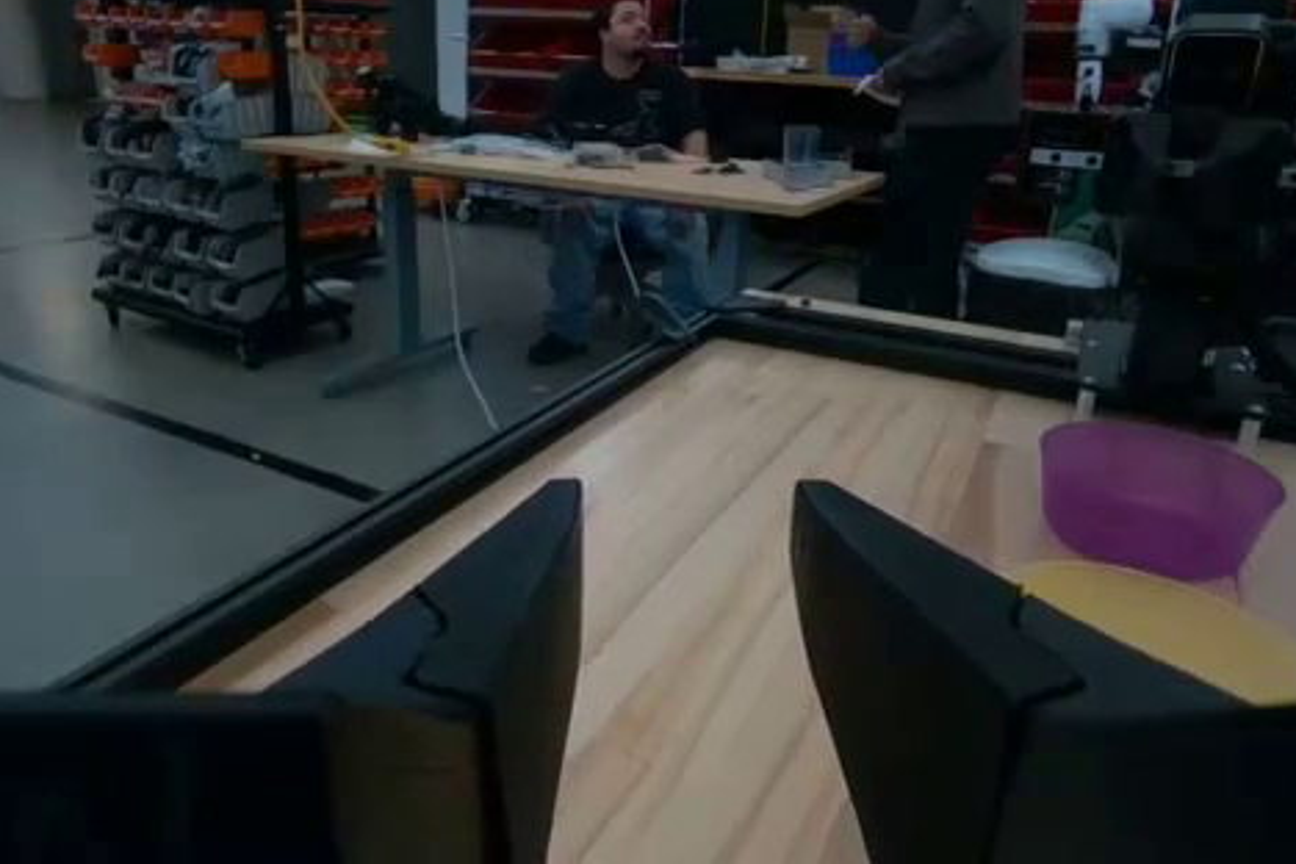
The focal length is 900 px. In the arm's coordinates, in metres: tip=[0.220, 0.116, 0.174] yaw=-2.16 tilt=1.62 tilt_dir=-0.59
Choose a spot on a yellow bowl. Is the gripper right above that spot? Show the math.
Yellow bowl: at (1161, 616)
Going straight down, the gripper lands: below the image
Gap right in the image ≈ 0.220 m
Gap up in the image ≈ 0.227 m
Image right, in the arm's axes = (cos(yaw), sin(yaw)) = (cos(-2.16), sin(-2.16)) = (-0.556, -0.831)
Image up, in the arm's axes = (-sin(yaw), cos(yaw)) = (0.831, -0.556)
Move = gap right × image right + gap up × image up = 0.220 × (-0.556, -0.831) + 0.227 × (0.831, -0.556) = (0.066, -0.309) m
Target = tip + move = (0.220, 0.116) + (0.066, -0.309) = (0.286, -0.193) m
Distance to move = √(0.066² + (-0.309)²) = 0.316 m
Lined up (within 0.02 m)? 0.316 ≥ 0.02, so no
